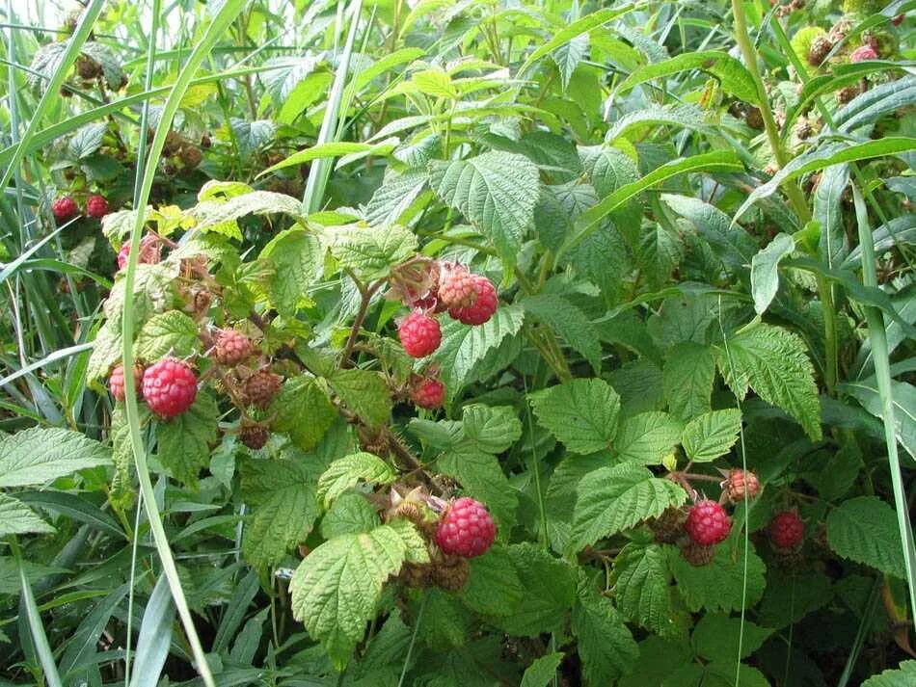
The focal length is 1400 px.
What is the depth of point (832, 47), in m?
0.64
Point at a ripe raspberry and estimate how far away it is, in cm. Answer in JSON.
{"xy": [466, 529], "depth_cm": 44.0}
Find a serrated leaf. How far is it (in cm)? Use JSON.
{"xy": [345, 587], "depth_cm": 42.5}
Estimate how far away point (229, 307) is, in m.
0.47
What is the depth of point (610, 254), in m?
0.53
